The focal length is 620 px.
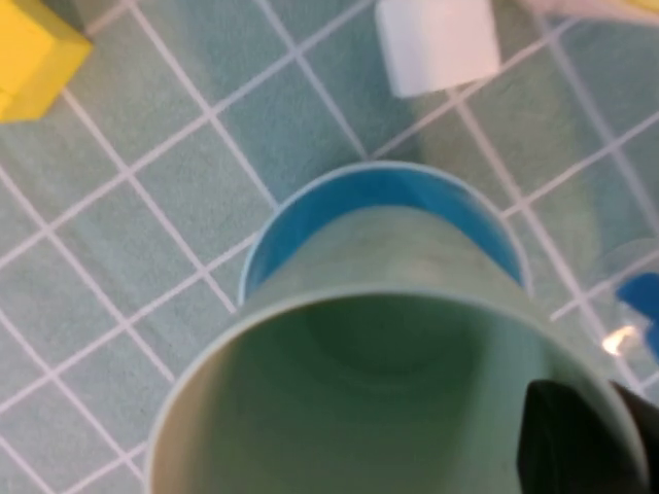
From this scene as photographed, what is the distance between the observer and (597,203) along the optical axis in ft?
0.724

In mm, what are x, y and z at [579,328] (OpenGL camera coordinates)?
(98, -28, -239)

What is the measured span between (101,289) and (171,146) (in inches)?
2.38

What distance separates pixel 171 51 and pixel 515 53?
0.115 metres

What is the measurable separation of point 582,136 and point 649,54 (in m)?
0.033

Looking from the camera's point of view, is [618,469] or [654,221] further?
[654,221]

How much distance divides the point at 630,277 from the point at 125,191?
186 mm

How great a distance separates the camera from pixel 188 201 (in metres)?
0.222

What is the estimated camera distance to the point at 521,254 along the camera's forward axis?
230 millimetres

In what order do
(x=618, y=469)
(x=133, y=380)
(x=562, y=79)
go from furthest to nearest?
(x=133, y=380) > (x=562, y=79) > (x=618, y=469)

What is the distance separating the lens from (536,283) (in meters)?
0.235

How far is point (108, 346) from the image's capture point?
238 millimetres

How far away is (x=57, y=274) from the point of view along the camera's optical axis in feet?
0.757

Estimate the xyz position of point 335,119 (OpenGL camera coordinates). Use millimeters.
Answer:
(5, 47, -216)

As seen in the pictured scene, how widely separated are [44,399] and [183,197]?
0.099 meters

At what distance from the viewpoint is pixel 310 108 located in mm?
215

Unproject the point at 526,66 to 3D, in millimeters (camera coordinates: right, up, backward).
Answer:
(69, 64, -211)

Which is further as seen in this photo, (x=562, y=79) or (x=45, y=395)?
(x=45, y=395)

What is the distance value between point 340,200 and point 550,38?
87 millimetres

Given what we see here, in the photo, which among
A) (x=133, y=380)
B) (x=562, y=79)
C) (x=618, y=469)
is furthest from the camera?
(x=133, y=380)

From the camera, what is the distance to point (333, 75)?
0.695 feet

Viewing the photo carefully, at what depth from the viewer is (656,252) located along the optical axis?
0.225 metres
